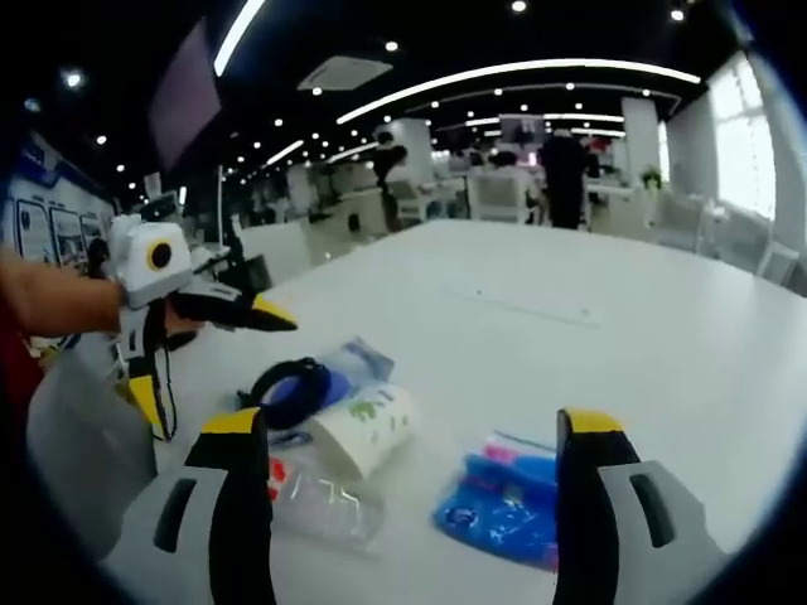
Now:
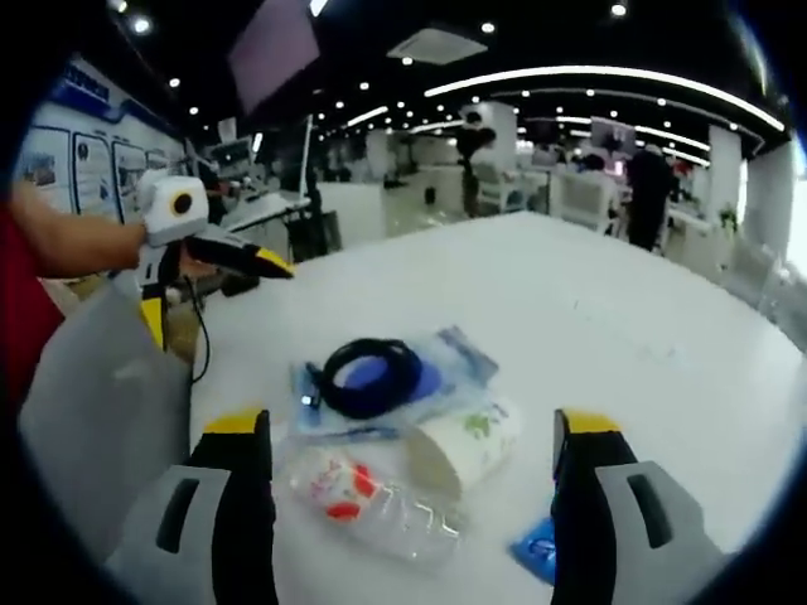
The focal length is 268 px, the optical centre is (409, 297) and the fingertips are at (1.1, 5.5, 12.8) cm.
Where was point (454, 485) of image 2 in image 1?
[352, 465]
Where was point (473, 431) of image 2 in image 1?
[359, 415]
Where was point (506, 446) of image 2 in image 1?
[397, 425]
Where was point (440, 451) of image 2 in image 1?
[333, 438]
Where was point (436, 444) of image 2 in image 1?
[330, 432]
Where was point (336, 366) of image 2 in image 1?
[263, 389]
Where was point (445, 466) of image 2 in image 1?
[340, 450]
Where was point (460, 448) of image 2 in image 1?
[350, 432]
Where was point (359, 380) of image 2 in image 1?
[280, 396]
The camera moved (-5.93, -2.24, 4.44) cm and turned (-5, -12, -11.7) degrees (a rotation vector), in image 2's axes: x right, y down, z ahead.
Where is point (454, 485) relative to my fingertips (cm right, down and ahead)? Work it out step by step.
Match in image 1: (352, 465)
Lens distortion: too large to triangulate
Depth by eye ~ 14.4 cm
Right of the camera ~ 3.0 cm
Down from the camera ~ 12.5 cm
From the fingertips = (right, down, depth) - fingertips = (3.0, 12.5, 14.4) - (1.1, 5.5, 12.8) = (1.9, 7.0, 1.6) cm
Is that point where the fingertips would close? no
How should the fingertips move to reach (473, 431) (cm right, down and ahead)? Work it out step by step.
Match in image 1: (359, 415)
Lens distortion: too large to triangulate
Depth by eye ~ 16.7 cm
Right of the camera ~ 4.5 cm
Down from the camera ~ 9.4 cm
From the fingertips = (right, down, depth) - fingertips = (4.5, 9.4, 16.7) - (1.1, 5.5, 12.8) = (3.4, 3.9, 3.9) cm
Is that point where the fingertips would close? no
